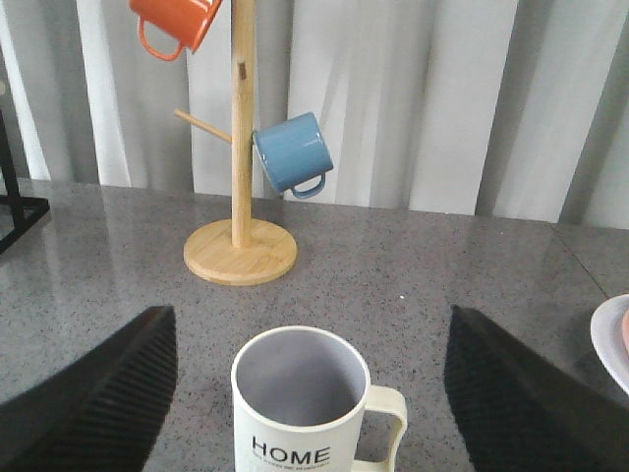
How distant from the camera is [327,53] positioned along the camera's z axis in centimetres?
59.7

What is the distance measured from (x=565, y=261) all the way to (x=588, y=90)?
0.212 metres

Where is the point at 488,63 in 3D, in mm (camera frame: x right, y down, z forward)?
(217, -197, 596)

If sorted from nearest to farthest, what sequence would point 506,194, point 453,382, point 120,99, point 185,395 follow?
point 453,382
point 185,395
point 120,99
point 506,194

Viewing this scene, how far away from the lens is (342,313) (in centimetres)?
49.5

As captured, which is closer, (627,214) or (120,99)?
(120,99)

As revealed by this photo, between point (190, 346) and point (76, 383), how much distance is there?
376mm

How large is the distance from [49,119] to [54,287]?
297 mm

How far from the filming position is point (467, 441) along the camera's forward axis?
106 mm

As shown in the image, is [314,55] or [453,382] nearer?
[453,382]

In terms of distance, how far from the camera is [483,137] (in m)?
0.644

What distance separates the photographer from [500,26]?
574mm

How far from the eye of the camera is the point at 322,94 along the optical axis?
0.625 metres

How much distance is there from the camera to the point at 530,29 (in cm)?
60.0

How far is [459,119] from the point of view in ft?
2.084

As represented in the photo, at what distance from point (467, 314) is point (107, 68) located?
624 mm

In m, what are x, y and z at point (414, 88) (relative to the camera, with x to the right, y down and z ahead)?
(0.137, -0.180, 0.644)

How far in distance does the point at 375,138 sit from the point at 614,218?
0.373 m

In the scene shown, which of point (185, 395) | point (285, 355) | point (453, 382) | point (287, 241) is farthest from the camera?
point (287, 241)

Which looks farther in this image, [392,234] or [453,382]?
[392,234]

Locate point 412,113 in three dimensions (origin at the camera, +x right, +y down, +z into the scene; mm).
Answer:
(137, -151, 659)

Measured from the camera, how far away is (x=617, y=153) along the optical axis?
0.676 metres

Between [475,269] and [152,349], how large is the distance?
0.533 meters
